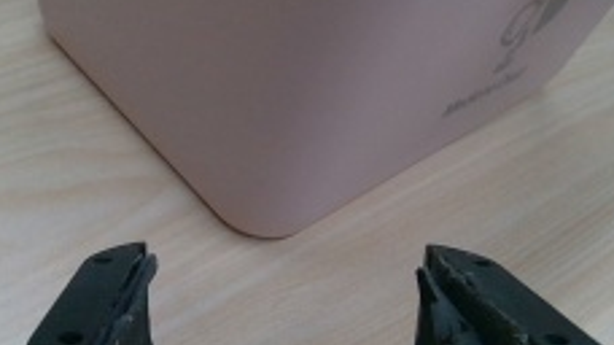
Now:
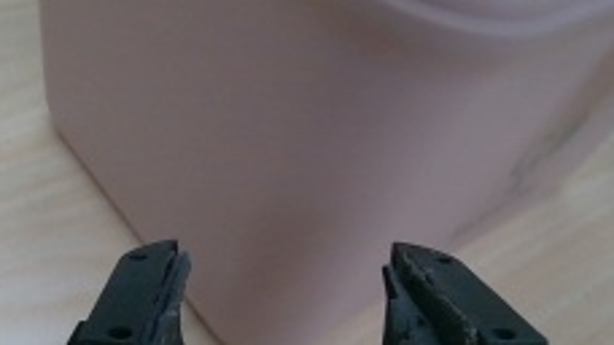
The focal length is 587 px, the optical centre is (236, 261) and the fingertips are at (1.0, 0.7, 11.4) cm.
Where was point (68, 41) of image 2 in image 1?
out of view
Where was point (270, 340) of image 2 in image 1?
[273, 222]
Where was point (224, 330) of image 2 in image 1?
[227, 212]
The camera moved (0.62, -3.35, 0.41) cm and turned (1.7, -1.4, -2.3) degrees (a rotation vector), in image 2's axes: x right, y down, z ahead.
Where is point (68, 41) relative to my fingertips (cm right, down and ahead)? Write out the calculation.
Match in image 1: out of view, so can't triangulate
Estimated depth ≈ 18.9 cm
Right of the camera = (x − centre x) × depth ÷ focal length = (68 − 236) × 18.9 ÷ 587 = -5.4 cm
Down from the camera = (y − centre y) × depth ÷ focal length = (41 − 261) × 18.9 ÷ 587 = -7.1 cm
Offset = (right, down, depth) − fingertips = (-5.4, -7.1, 18.9) − (1.0, 0.7, 11.4) = (-6.4, -7.8, 7.5) cm
Is that point where the fingertips would close? no
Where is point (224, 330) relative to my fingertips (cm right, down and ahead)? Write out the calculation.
Match in image 1: (227, 212)
Lens distortion: small
With the camera's turn undone = (227, 212) rotated by (-1.7, 1.4, 2.3) degrees = (243, 229)
Parallax in y = 229 − 330 = -101 px
Pixels from centre = 229 − 261 = -32 px
Depth = (focal length × move down − pixels from centre × move ahead) ÷ parallax = (587 × (-3.35) − (-32) × 0.41) ÷ (-101) = (-1966.45 − (-13.12)) ÷ (-101) = -1953.33 ÷ (-101) = 19.3 cm
Right of the camera = (x − centre x) × depth ÷ focal length = (224 − 236) × 19.3 ÷ 587 = -0.4 cm
Down from the camera = (y − centre y) × depth ÷ focal length = (330 − 261) × 19.3 ÷ 587 = 2.3 cm
Offset = (right, down, depth) − fingertips = (-0.4, 2.3, 19.3) − (1.0, 0.7, 11.4) = (-1.4, 1.6, 7.9) cm
Is that point where the fingertips would close? no
